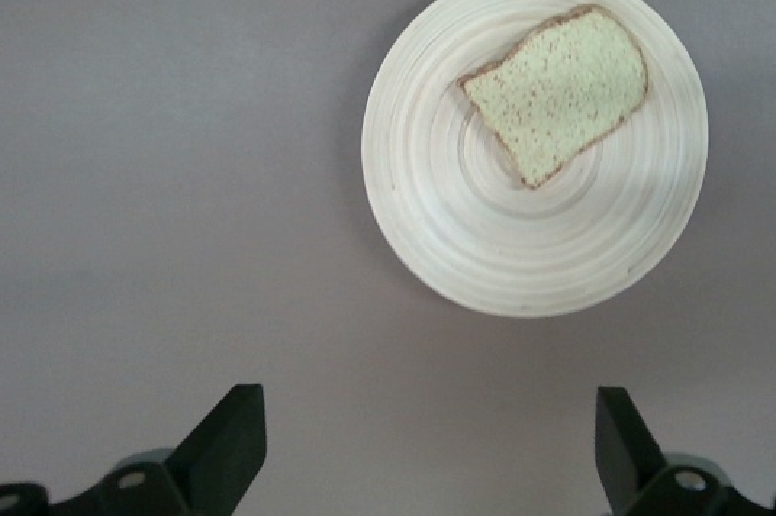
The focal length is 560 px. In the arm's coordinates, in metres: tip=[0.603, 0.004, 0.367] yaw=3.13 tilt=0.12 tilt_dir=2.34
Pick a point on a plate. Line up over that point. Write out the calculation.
Plate: at (432, 216)
Going straight down, the gripper lands at: (422, 211)
Offset right in the picture: about 0.010 m
Offset up in the picture: about -0.005 m
Picture right, in the arm's axes = (cos(yaw), sin(yaw)) = (cos(3.13), sin(3.13)) = (-1.000, 0.012)
Picture up, in the arm's axes = (-sin(yaw), cos(yaw)) = (-0.012, -1.000)
Move = offset right * picture right + offset up * picture up = 0.010 * (-1.000, 0.012) + (-0.005) * (-0.012, -1.000) = (-0.010, 0.005) m
New position = tip + move = (0.603, 0.004) + (-0.010, 0.005) = (0.593, 0.009) m
Distance to move = sqrt((-0.010)^2 + 0.005^2) = 0.011 m
Already lined up (within 0.02 m)? 0.011 < 0.02, so yes
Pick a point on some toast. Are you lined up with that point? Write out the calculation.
Toast: at (556, 93)
Going straight down, the gripper lands at: (422, 211)
Offset right in the picture: about 0.120 m
Offset up in the picture: about 0.102 m
Picture right, in the arm's axes = (cos(yaw), sin(yaw)) = (cos(3.13), sin(3.13)) = (-1.000, 0.012)
Picture up, in the arm's axes = (-sin(yaw), cos(yaw)) = (-0.012, -1.000)
Move = offset right * picture right + offset up * picture up = 0.120 * (-1.000, 0.012) + 0.102 * (-0.012, -1.000) = (-0.121, -0.101) m
New position = tip + move = (0.603, 0.004) + (-0.121, -0.101) = (0.482, -0.097) m
Distance to move = sqrt((-0.121)^2 + (-0.101)^2) = 0.158 m
Lined up (within 0.02 m)? 0.158 >= 0.02, so no
